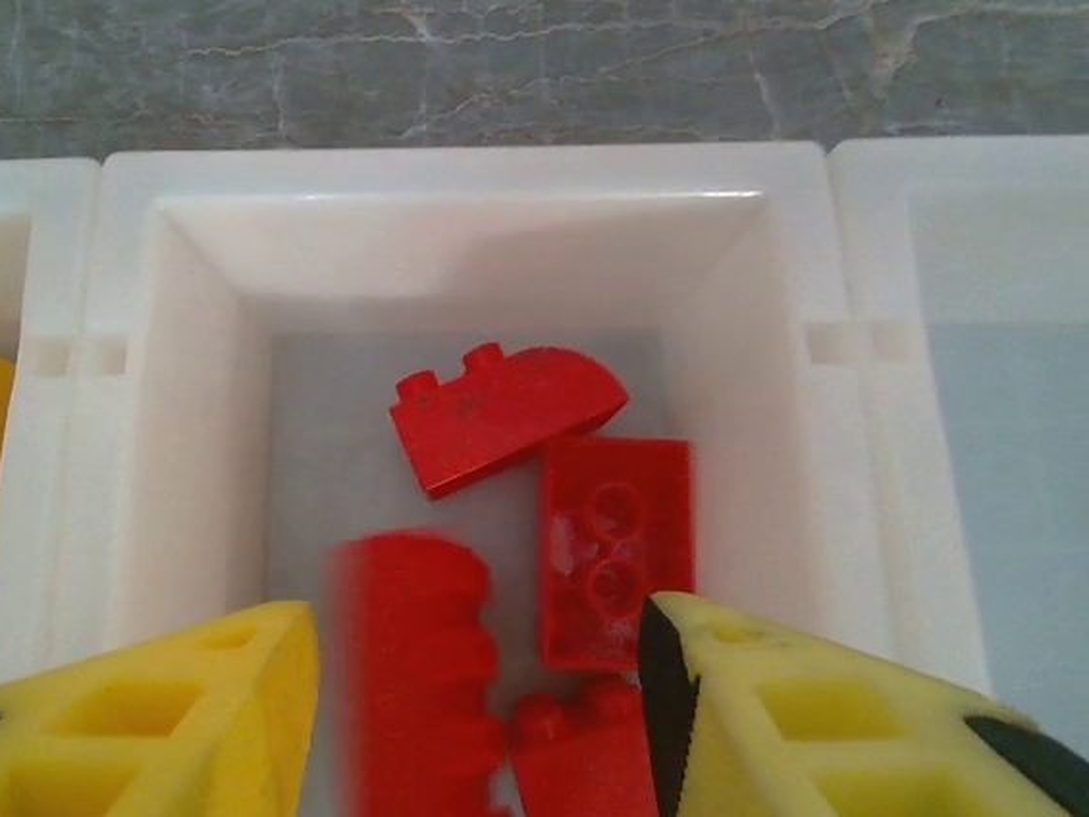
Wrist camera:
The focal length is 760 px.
**Question:** Longest visible extent of the red lego @ <469, 426> (millimeters)? No need to be exact. Say it as you would aloud.
**Answer:** Forty-four millimetres

**Question:** How wide must the gripper open to fit around the red lego @ <469, 426> (millimeters)? No need to be exact. Say it as you would aloud.
**Answer:** Twenty-five millimetres

**Question:** What is the depth value of the red lego @ <469, 426> (millimeters)? No need to be exact. Say it as you would aloud.
**Answer:** One hundred fifty-seven millimetres

